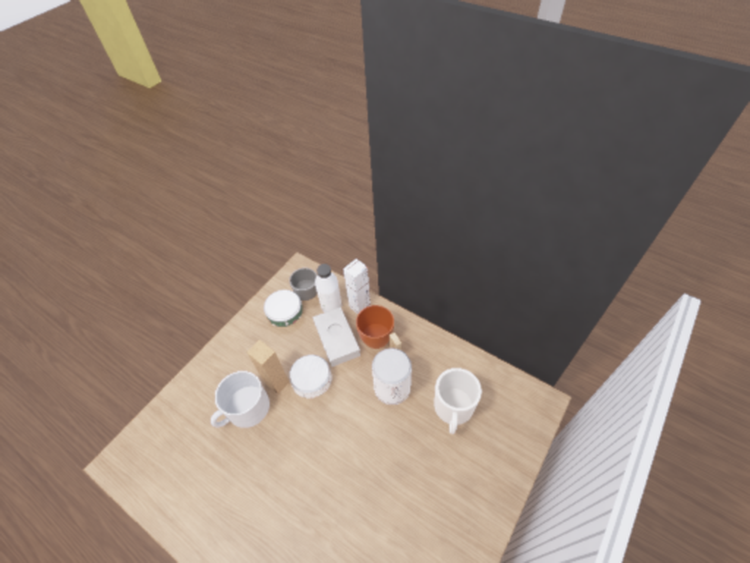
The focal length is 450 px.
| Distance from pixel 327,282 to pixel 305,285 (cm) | 14.8 |
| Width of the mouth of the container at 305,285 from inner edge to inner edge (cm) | 6.1 |
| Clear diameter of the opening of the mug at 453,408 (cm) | 7.5 |
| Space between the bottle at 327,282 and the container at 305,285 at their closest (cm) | 2.1 |
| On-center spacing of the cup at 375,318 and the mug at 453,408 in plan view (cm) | 22.4 |
